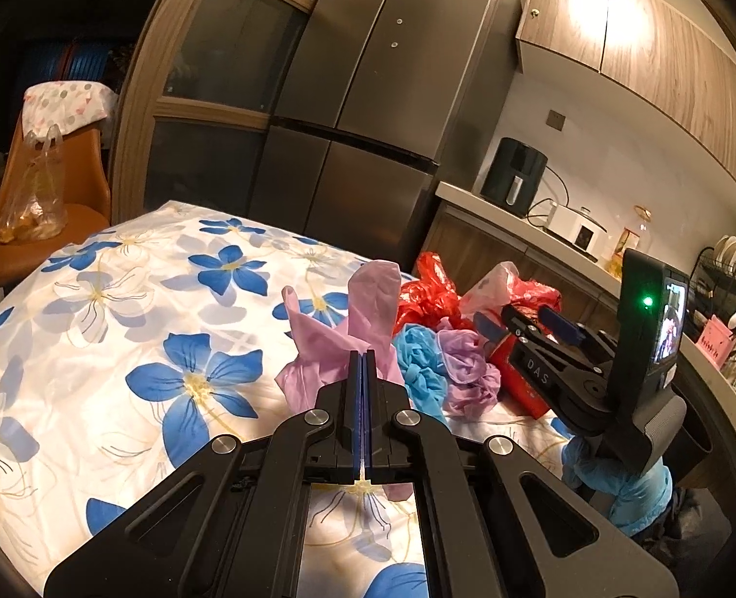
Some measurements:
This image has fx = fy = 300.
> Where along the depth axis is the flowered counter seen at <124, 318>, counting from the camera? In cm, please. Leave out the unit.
17.1
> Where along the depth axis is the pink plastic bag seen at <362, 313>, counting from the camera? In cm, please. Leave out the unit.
13.7
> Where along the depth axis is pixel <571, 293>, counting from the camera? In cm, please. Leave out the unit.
76.4
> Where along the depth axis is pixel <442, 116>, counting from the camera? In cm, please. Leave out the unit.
69.5
